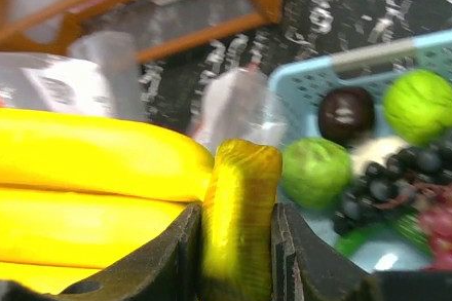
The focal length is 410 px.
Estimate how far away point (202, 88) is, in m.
0.59
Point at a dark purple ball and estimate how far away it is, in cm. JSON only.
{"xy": [346, 113], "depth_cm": 40.2}
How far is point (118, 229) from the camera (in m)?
0.17
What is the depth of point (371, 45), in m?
0.48
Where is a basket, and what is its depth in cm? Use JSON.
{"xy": [415, 49], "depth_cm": 35.9}
